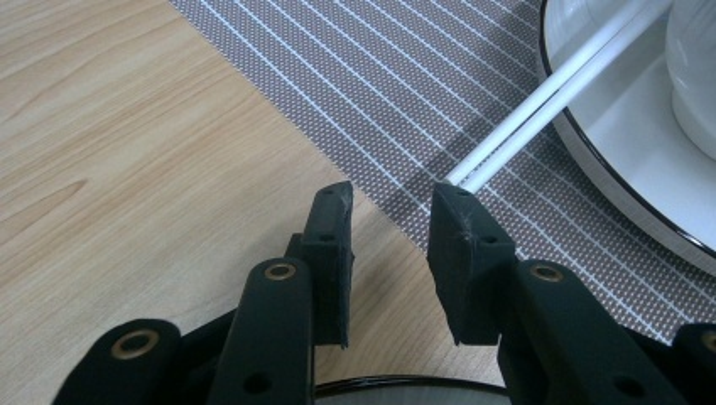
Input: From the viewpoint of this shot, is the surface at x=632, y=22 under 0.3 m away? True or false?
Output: true
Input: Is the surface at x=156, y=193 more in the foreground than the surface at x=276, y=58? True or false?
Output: true
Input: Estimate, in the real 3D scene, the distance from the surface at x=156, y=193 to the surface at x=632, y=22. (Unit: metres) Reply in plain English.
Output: About 0.187 m, straight-line.
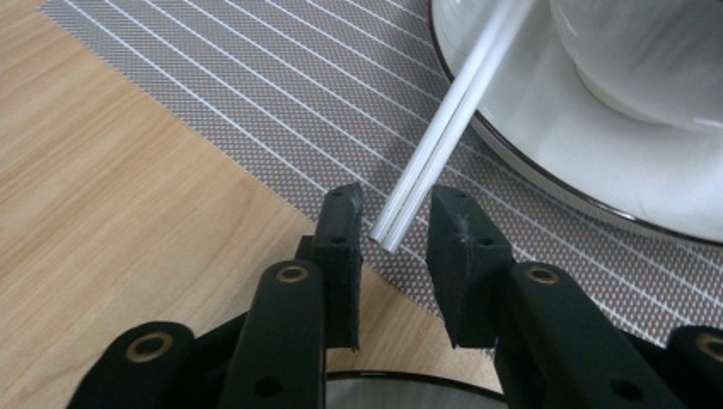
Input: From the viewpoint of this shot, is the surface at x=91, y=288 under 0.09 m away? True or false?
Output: false
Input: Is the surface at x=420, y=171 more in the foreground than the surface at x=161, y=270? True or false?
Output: true
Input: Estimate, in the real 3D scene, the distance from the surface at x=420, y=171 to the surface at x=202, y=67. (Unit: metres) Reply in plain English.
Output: About 0.120 m, straight-line.
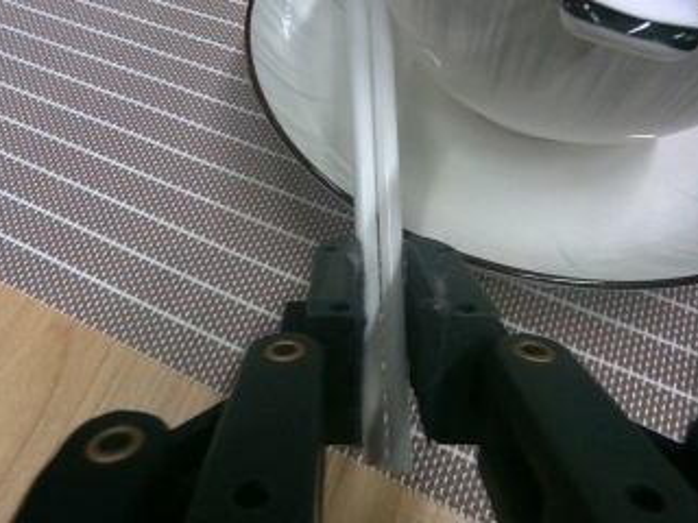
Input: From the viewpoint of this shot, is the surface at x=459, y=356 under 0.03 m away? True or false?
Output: false
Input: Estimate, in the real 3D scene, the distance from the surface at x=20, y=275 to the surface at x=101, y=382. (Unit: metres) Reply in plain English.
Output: About 0.045 m, straight-line.
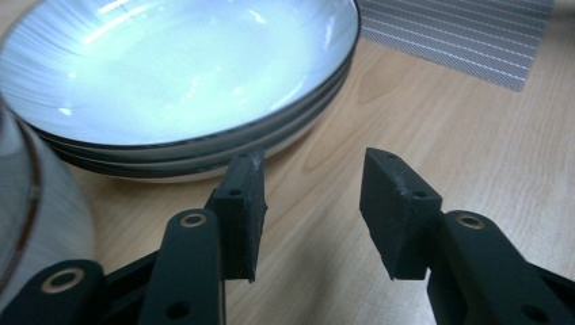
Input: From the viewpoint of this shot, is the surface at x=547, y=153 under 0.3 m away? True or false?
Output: true
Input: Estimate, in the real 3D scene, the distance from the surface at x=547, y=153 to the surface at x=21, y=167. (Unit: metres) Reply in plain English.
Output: About 0.218 m, straight-line.
